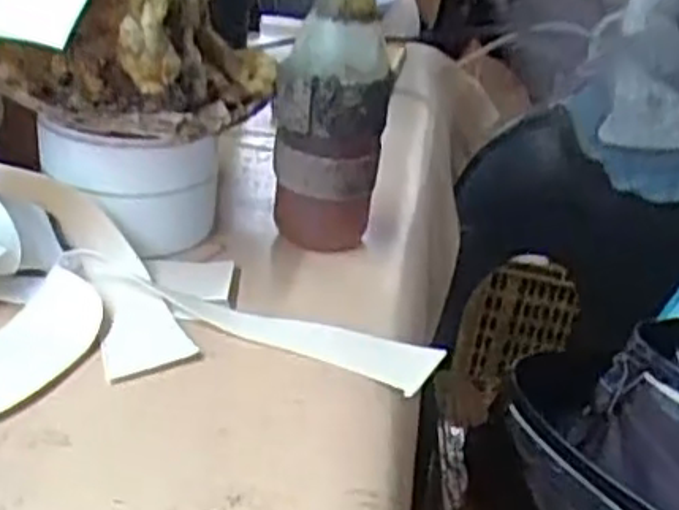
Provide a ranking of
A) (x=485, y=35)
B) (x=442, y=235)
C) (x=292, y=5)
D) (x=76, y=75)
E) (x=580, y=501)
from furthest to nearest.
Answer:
(x=485, y=35)
(x=292, y=5)
(x=442, y=235)
(x=580, y=501)
(x=76, y=75)

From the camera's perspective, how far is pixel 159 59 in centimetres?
39.7

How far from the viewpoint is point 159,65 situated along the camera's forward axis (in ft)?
1.302

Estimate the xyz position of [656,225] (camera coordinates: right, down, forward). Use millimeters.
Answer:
(283, -26, 838)

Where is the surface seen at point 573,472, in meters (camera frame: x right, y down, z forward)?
(0.117, 0.108, 0.469)

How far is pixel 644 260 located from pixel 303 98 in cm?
52.6

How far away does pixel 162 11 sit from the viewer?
402mm

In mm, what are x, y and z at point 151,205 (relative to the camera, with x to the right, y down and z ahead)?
(-86, -23, 431)

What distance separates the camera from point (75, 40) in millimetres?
405

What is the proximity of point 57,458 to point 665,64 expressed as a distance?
61.0 cm

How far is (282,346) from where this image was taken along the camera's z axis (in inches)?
15.61

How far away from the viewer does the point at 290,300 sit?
1.548ft

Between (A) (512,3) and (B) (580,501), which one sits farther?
(A) (512,3)

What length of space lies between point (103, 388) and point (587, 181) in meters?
0.539

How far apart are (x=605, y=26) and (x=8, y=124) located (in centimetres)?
52.9

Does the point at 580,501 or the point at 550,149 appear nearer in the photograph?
the point at 580,501

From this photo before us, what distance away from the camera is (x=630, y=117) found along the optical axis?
2.556 feet

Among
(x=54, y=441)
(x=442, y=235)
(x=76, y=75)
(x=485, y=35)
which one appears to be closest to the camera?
(x=54, y=441)

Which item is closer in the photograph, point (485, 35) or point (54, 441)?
point (54, 441)

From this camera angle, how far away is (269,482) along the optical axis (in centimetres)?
32.1

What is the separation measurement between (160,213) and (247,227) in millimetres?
65

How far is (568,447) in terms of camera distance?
47.6 centimetres

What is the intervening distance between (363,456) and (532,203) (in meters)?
0.485
